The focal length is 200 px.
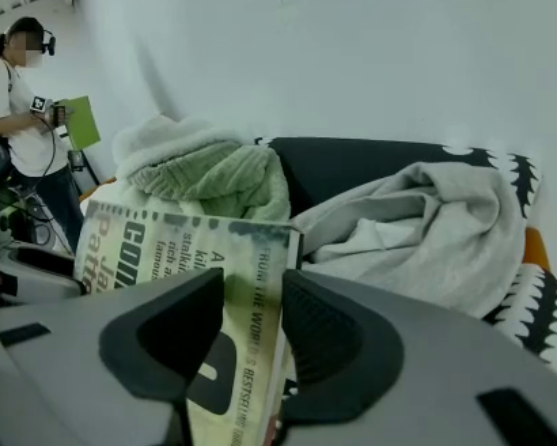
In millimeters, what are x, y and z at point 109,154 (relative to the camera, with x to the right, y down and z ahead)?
(-2172, -775, 1991)

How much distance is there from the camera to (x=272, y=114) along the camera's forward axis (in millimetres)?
453

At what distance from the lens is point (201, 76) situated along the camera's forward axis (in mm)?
518

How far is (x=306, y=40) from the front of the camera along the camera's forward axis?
28.1 cm

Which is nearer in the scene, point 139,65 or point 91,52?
point 139,65

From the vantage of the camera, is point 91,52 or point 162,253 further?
point 91,52

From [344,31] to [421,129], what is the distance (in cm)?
20.7

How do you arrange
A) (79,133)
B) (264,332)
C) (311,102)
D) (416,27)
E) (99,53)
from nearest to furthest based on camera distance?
(264,332) → (416,27) → (311,102) → (79,133) → (99,53)

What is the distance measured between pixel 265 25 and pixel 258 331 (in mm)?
499

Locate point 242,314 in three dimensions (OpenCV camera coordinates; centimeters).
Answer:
(-2.0, 5.5, 11.9)

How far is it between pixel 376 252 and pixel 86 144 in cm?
111.6

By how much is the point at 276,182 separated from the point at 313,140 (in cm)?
12.4

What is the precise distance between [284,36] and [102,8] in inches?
66.73

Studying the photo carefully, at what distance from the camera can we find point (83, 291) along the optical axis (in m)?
0.14

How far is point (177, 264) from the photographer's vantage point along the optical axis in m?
0.13

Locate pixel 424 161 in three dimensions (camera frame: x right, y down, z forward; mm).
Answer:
(230, -83, 277)

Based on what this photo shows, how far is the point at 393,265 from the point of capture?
21.0cm

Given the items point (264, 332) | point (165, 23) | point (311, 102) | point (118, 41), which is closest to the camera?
point (264, 332)

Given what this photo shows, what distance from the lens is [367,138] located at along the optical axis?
34.6 cm

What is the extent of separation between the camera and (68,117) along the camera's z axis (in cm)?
51.6

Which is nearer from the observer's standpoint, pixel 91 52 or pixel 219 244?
pixel 219 244

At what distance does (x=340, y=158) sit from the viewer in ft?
1.21

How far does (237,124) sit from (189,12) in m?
0.39
